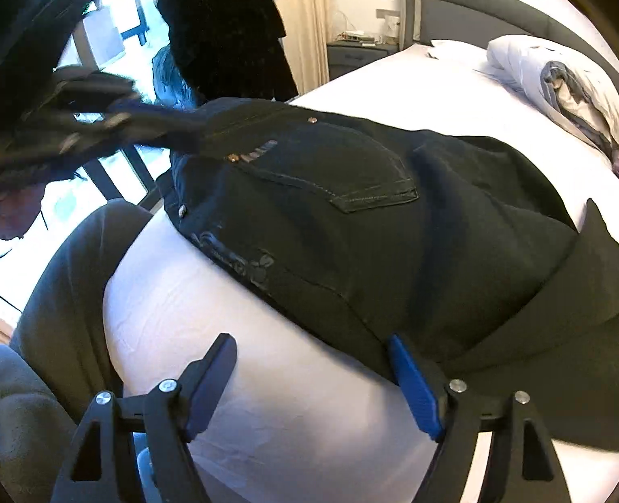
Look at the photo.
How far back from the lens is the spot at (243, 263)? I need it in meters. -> 0.136m.
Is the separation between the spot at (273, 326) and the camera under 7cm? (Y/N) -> N.
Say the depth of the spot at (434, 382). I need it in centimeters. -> 6.9cm.
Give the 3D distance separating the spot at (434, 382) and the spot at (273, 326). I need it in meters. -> 0.081m.
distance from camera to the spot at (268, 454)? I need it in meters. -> 0.088m.
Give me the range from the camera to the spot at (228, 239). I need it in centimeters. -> 14.5cm.
